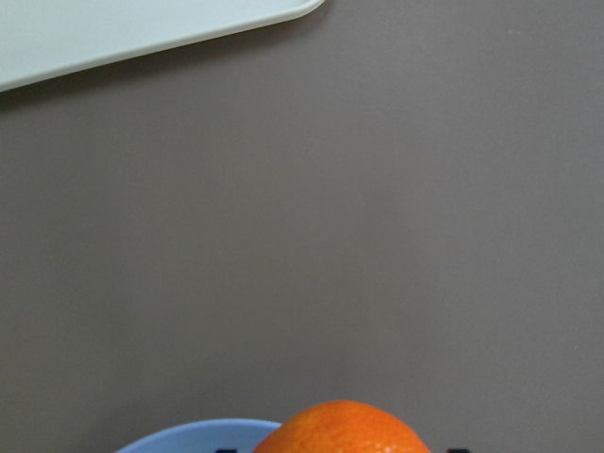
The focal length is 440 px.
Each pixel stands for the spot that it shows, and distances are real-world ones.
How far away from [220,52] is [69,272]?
156mm

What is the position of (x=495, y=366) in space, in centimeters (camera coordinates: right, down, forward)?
(10.0, 7.4, 22.6)

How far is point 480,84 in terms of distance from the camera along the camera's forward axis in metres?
0.245

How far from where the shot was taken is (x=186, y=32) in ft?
0.853

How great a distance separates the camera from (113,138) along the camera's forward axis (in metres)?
0.258

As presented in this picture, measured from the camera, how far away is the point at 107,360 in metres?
0.242

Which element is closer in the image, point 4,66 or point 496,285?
point 496,285

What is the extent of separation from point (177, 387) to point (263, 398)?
48mm

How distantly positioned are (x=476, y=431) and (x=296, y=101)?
0.663 feet

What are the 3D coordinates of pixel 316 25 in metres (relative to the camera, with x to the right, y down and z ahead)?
(0.009, -0.117, 0.257)

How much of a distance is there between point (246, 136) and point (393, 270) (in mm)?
112

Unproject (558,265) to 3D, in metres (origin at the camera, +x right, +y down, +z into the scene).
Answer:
(0.135, 0.021, 0.229)

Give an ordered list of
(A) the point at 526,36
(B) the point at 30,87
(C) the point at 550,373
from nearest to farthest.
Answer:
(C) the point at 550,373 → (A) the point at 526,36 → (B) the point at 30,87

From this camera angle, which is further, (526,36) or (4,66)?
(4,66)

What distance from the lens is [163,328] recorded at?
0.242 m

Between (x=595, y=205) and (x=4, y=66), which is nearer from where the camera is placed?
(x=595, y=205)

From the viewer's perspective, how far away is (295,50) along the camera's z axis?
0.256m

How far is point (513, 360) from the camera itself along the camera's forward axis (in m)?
0.225

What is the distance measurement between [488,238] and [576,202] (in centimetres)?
5.0

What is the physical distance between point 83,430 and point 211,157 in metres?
0.167

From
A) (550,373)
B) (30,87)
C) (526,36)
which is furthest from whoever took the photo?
(30,87)

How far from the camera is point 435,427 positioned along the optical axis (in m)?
0.224

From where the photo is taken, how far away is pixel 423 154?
0.795 ft
